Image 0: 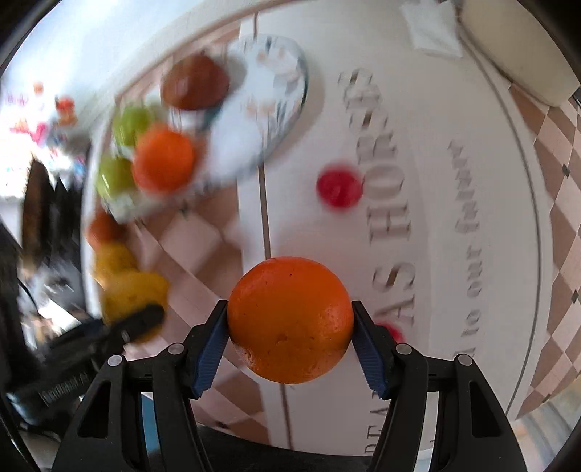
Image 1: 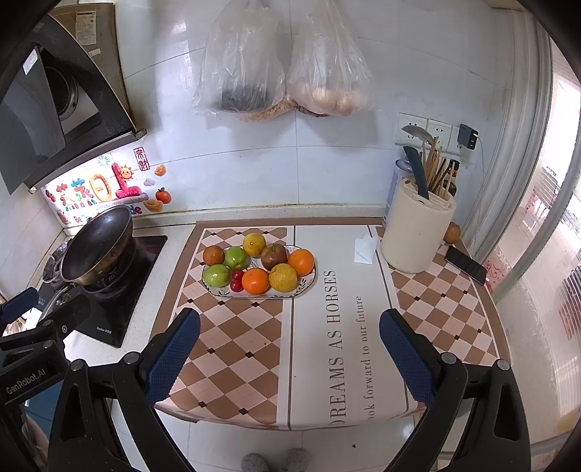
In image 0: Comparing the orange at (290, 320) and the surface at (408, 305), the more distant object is the surface at (408, 305).
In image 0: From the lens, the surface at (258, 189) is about seventeen centimetres away.
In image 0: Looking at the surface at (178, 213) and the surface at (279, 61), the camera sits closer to the surface at (279, 61).
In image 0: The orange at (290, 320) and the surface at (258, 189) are twelve centimetres apart.
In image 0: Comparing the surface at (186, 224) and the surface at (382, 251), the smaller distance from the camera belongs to the surface at (382, 251).
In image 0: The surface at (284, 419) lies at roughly sixteen centimetres from the camera.
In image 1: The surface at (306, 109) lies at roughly forty-three centimetres from the camera.
